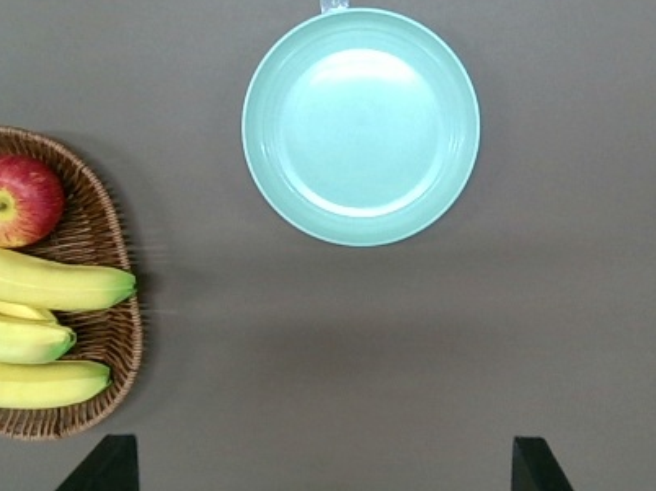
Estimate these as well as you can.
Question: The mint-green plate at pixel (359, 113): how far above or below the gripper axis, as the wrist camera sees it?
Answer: 11.2 cm up

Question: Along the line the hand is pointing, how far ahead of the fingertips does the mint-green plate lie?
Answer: ~38.9 cm

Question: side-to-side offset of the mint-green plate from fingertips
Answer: 0.3 cm right

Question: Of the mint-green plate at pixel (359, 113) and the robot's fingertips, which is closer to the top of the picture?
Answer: the mint-green plate at pixel (359, 113)

